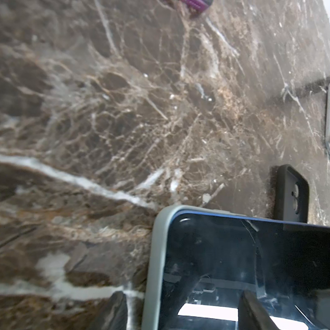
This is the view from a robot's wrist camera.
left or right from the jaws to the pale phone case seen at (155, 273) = left
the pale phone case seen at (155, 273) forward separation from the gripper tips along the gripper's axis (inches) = 0.6
